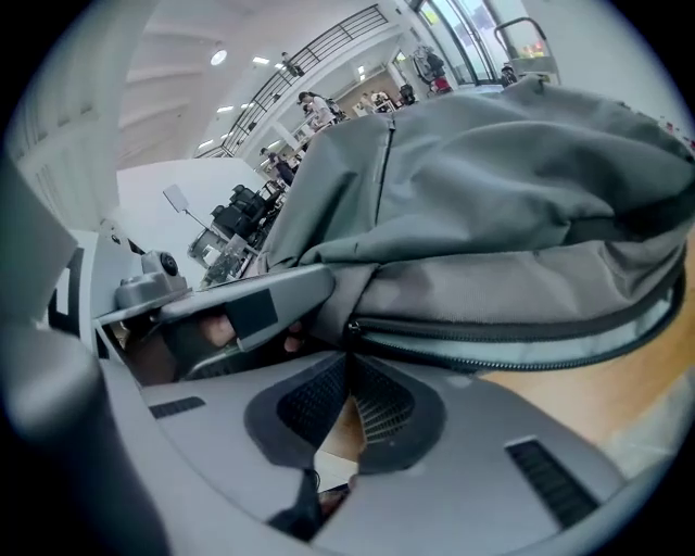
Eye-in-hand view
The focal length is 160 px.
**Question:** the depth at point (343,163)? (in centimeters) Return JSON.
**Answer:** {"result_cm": 21.0}

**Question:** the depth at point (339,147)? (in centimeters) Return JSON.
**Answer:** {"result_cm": 21.2}

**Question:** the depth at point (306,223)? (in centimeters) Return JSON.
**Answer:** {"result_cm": 20.6}

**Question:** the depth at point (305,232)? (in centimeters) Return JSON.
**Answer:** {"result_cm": 20.6}

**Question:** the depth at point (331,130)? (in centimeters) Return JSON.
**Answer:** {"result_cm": 21.4}

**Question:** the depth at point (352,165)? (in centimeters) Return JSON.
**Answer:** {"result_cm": 20.8}

